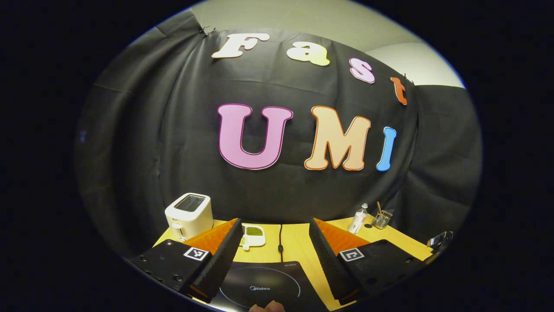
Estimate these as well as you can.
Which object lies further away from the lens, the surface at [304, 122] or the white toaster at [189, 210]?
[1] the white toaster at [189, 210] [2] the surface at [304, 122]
[2] the surface at [304, 122]
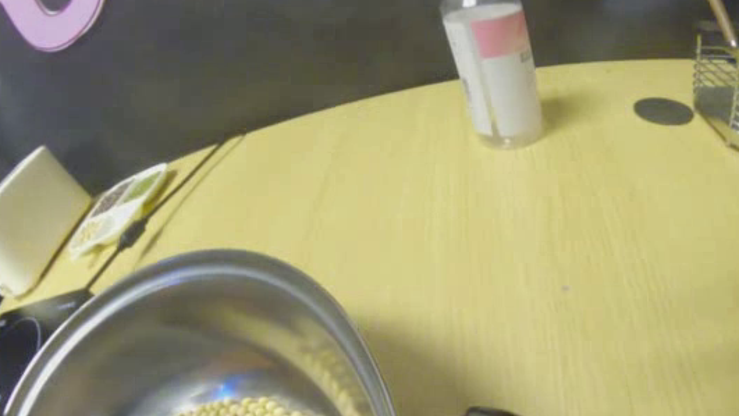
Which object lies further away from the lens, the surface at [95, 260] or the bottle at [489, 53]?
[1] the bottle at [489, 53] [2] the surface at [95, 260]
[2] the surface at [95, 260]
